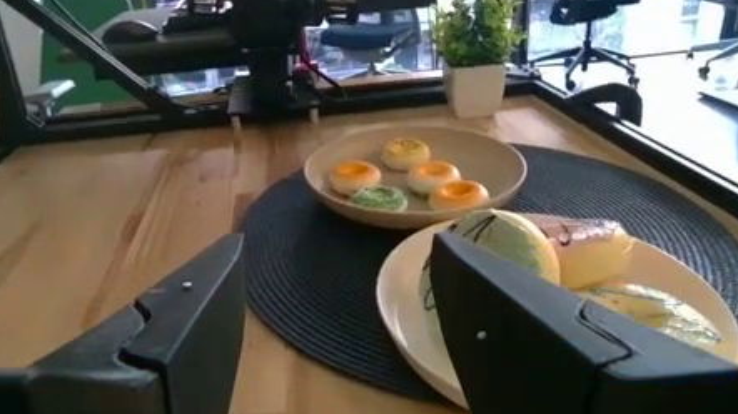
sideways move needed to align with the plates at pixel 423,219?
3.4 inches to the right
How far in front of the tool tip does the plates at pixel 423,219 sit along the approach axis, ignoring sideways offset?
around 11.1 inches
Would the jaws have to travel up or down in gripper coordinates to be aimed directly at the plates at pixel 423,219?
down
